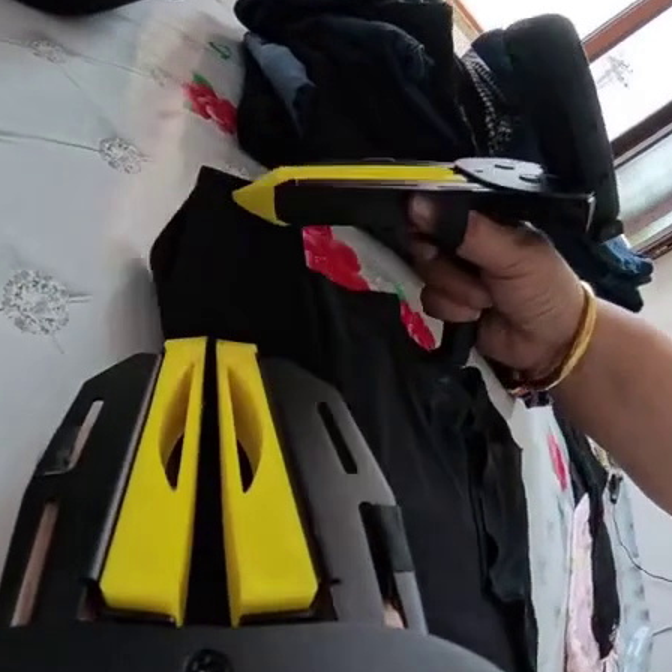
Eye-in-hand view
- What's the distance from my viewpoint to the spot at pixel <552, 546>?
- 0.565 metres
- Say whether the spot at pixel <105, 555> sits closer to the lens than the spot at pixel <440, 411> does. (yes/no)
- yes
- Where along the depth axis is the spot at pixel <135, 252>, counting from the camera?
- 0.201 metres
- How far from the camera would you say the spot at pixel <30, 78> is?
- 0.188 metres
- Checking: how far is the spot at pixel <528, 561> from my camera right now?
- 0.405 metres
- Report the depth value at the spot at pixel <78, 299>.
- 0.163 metres
- Give me the direct distance from the spot at pixel <440, 411> to the spot at pixel <78, 299>.
- 0.322 metres
